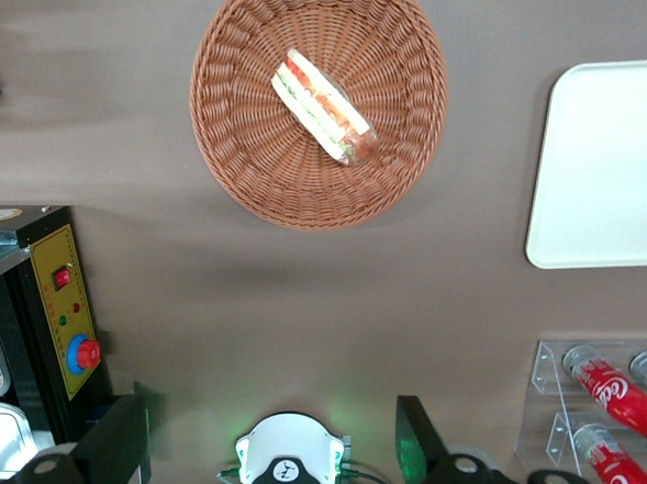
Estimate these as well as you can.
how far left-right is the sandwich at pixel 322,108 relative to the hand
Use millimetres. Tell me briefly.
Around 31 mm to the right.
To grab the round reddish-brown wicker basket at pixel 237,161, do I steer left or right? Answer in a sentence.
I'd say left.
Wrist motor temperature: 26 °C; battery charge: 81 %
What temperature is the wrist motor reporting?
The wrist motor is reporting 26 °C.
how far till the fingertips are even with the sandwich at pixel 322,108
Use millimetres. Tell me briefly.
About 317 mm, forward only.
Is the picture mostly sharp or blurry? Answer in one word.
Sharp
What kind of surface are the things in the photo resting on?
They are resting on a plain grey-brown surface.
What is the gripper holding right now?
The gripper isn't holding anything.
